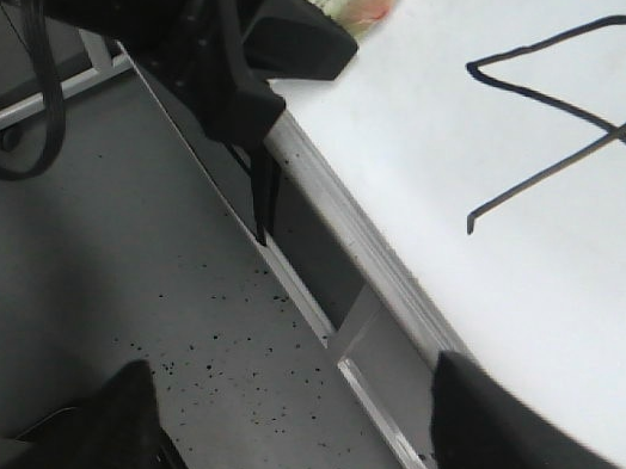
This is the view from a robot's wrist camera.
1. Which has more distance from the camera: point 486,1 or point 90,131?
point 90,131
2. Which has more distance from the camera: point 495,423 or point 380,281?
point 380,281
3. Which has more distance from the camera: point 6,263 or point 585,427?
point 6,263
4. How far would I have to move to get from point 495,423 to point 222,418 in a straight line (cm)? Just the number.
106.4
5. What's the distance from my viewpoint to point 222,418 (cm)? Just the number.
108.4
